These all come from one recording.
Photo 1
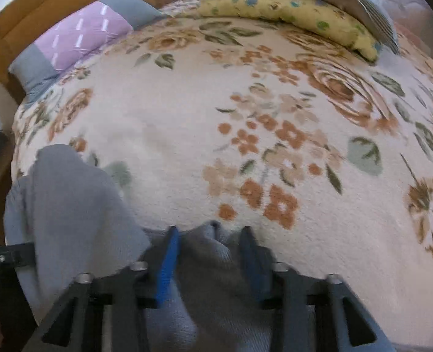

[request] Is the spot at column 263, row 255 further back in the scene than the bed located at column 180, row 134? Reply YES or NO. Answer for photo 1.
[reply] NO.
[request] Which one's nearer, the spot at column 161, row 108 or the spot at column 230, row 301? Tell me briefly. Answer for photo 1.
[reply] The spot at column 230, row 301 is closest.
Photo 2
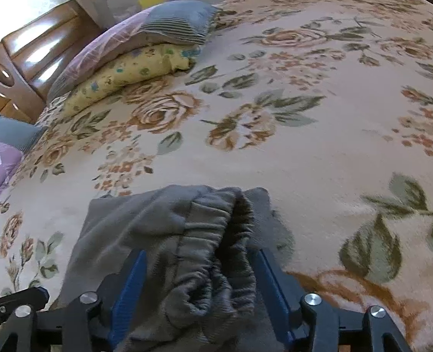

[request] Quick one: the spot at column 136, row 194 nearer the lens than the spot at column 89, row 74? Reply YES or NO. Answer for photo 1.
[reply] YES.
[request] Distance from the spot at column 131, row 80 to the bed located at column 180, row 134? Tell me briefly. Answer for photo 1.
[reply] Best guess: 17.9cm.
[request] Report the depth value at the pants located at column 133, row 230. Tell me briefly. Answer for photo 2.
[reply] It's roughly 15.8cm from the lens.
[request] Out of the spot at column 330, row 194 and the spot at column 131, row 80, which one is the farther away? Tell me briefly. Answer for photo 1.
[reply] Probably the spot at column 131, row 80.
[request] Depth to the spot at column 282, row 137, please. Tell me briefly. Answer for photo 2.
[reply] That's 27.2cm.
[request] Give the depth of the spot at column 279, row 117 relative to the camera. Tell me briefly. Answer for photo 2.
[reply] It's roughly 29.7cm from the lens.
